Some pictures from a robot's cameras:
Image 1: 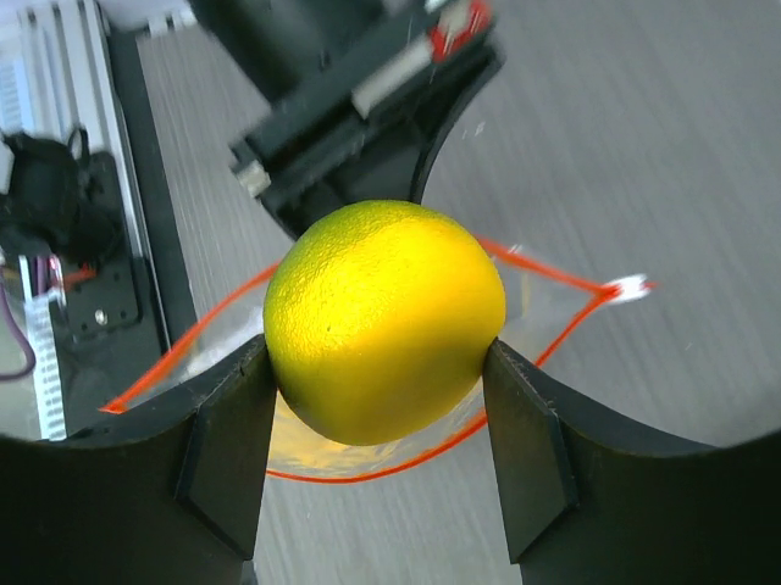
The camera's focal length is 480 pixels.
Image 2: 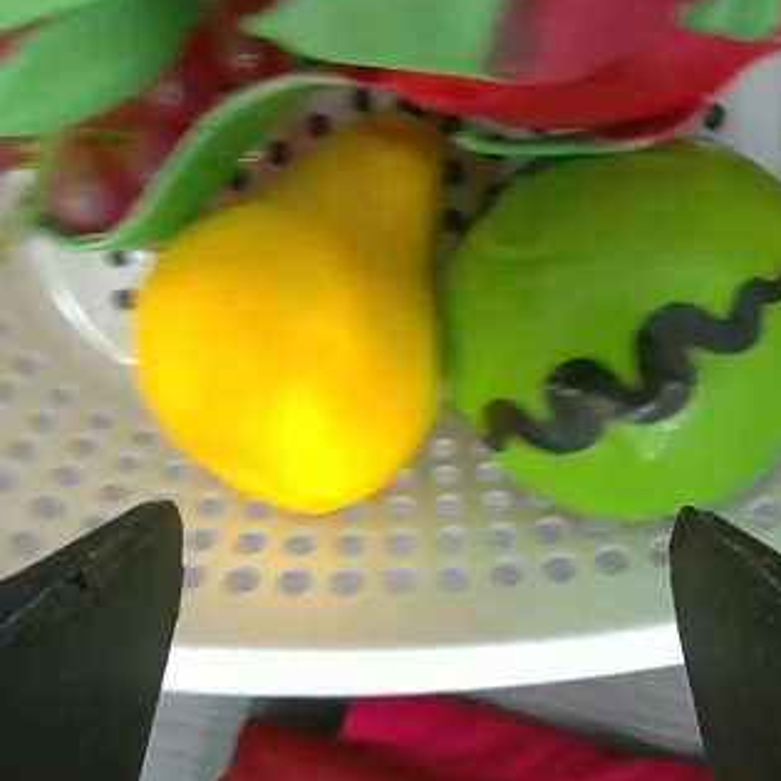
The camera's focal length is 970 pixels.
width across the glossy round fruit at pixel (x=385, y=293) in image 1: 0.065 metres
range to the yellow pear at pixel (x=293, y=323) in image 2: 0.180 metres
